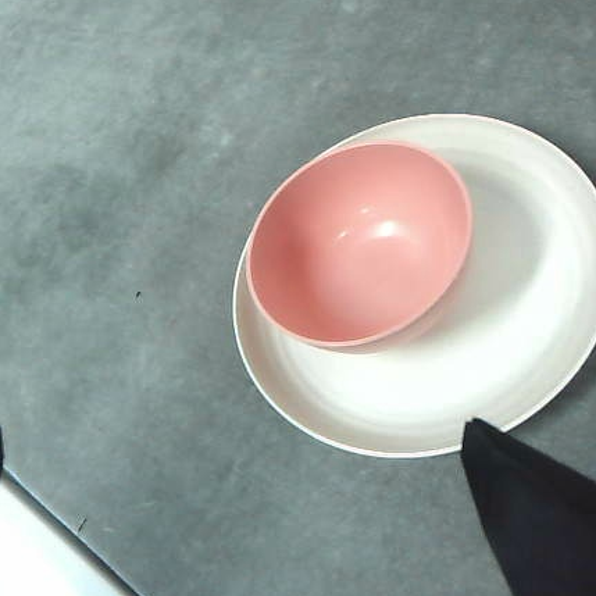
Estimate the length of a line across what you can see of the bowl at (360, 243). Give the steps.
Actual size ~ 11.9 cm
Edge pixels: (279, 324), (442, 161)
Apparent size = sqrt((442 - 279)**2 + (324 - 161)**2) = 231 px
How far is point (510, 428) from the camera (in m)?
0.290
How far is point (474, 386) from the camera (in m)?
0.318
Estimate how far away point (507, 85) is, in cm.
38.1
